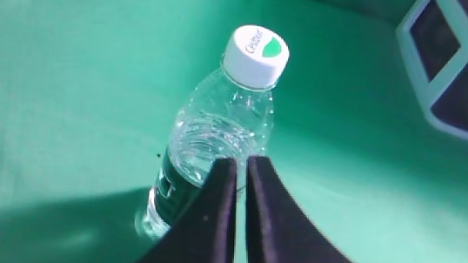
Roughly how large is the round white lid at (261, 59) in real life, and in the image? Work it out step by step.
Real size: about 3.2 cm
Endpoints: (228, 43), (283, 71)
Size in the image = sqrt((283 - 228)^2 + (71 - 43)^2) = 62 px
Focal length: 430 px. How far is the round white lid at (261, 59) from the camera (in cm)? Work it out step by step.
Distance = focal length * real size / size in the image = 430 * 3.2 / 62 = 22.2 cm
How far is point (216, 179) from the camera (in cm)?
10.1
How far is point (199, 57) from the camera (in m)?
0.498
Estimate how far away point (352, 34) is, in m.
0.656
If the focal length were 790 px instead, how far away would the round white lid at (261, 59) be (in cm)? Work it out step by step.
Distance = focal length * real size / size in the image = 790 * 3.2 / 62 = 40.8 cm
